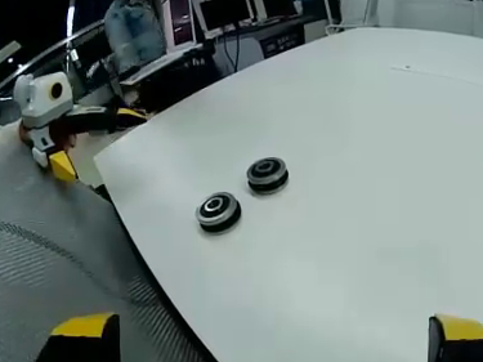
> I'd like to know the width of the small round metal wheel at [220, 210].
It's about 4.1 cm across.
